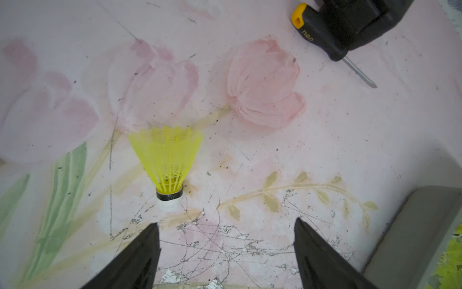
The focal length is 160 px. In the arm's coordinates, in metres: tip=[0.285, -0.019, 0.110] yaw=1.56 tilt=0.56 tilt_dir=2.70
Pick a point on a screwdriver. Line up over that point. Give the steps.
Screwdriver: at (322, 32)
Going straight down, the gripper lands at: (206, 189)
Offset right in the picture ≈ 0.139 m
Offset up in the picture ≈ 0.180 m
Picture right, in the arm's axes = (cos(yaw), sin(yaw)) = (cos(1.56), sin(1.56)) = (0.011, 1.000)
Picture up, in the arm's axes = (-sin(yaw), cos(yaw)) = (-1.000, 0.011)
Move = offset right * picture right + offset up * picture up = 0.139 * (0.011, 1.000) + 0.180 * (-1.000, 0.011) = (-0.178, 0.141) m
New position = tip + move = (0.285, -0.019) + (-0.178, 0.141) = (0.107, 0.122) m
Length of the move = sqrt((-0.178)^2 + 0.141^2) = 0.227 m
Lined up to begin with (within 0.02 m)? 0.227 >= 0.02, so no
